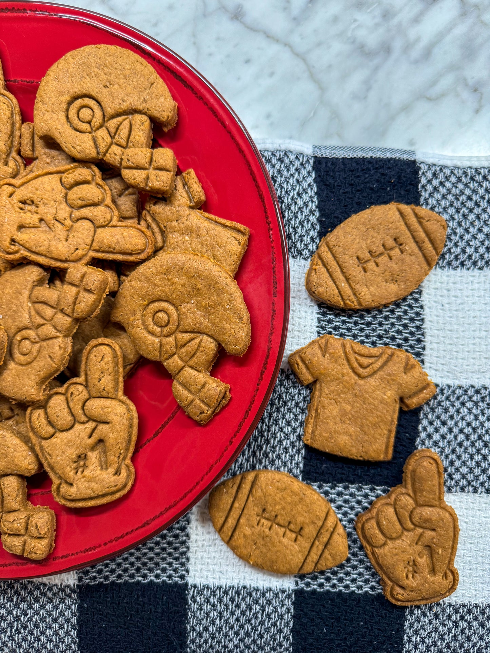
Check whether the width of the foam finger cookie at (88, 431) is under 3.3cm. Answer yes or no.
No

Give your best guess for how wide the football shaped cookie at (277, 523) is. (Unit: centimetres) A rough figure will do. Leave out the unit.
5

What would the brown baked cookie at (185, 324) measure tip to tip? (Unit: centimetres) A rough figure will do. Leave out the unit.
9

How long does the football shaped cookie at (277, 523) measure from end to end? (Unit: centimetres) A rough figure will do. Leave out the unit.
9

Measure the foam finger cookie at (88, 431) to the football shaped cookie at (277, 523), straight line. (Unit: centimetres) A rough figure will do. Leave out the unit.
12

